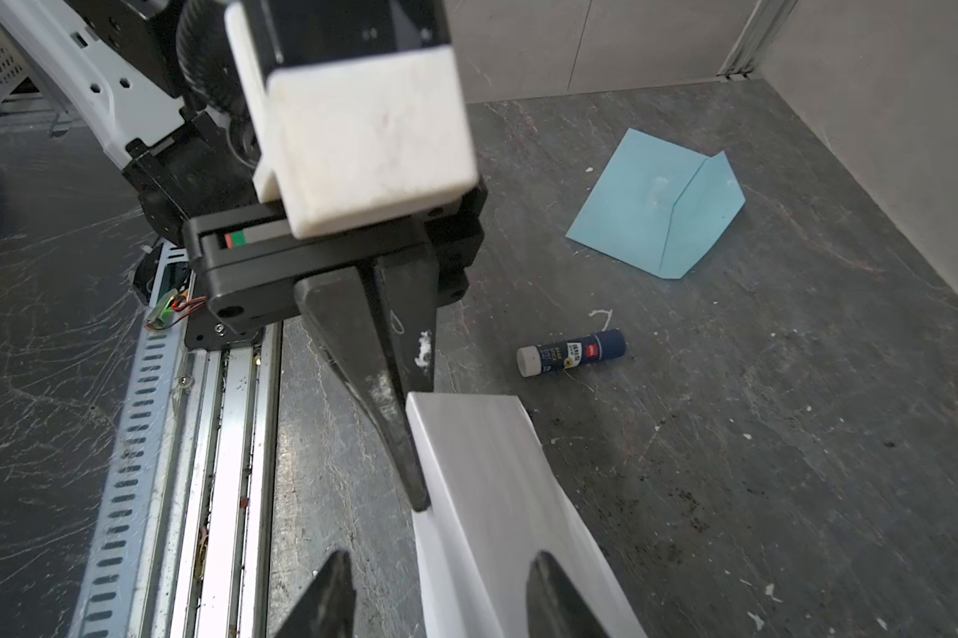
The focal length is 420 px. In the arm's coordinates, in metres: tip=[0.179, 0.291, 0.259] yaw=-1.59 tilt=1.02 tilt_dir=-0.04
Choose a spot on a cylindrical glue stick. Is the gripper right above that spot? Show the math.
Cylindrical glue stick: pixel (558, 356)
Spot straight below the gripper: (426, 593)
Gap right in the picture ≈ 0.116 m
Gap up in the picture ≈ 0.172 m
Picture right, in the arm's axes = (cos(yaw), sin(yaw)) = (cos(-1.59), sin(-1.59)) = (-0.019, -1.000)
Picture up, in the arm's axes = (-sin(yaw), cos(yaw)) = (1.000, -0.019)
Move = gap right × picture right + gap up × picture up = 0.116 × (-0.019, -1.000) + 0.172 × (1.000, -0.019) = (0.170, -0.119) m
Target = tip + move = (0.179, 0.291) + (0.170, -0.119) = (0.349, 0.172) m
Distance to move = √(0.170² + (-0.119)²) = 0.208 m
Lined up (within 0.02 m)? 0.208 ≥ 0.02, so no
